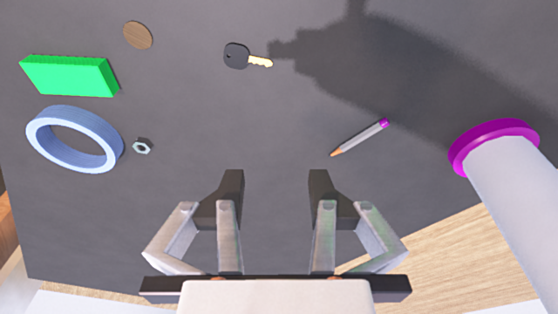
the roll of tape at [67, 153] lateral position vs fingertips: 27.7 centimetres left
the block approach-axis distance ahead of gripper: 15.1 centimetres
the coin lateral offset from jaws: 12.7 centimetres left
the pencil lateral displacement from the gripper axis: 10.2 centimetres right
the key horizontal offset from tool tip: 3.3 centimetres left
the block sideways correction: 19.7 centimetres left
left or right from the gripper to the point at [520, 25]: right
